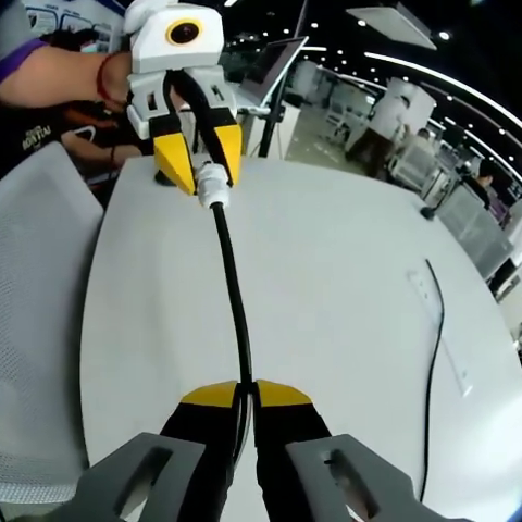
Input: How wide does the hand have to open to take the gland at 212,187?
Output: 2.0 cm.
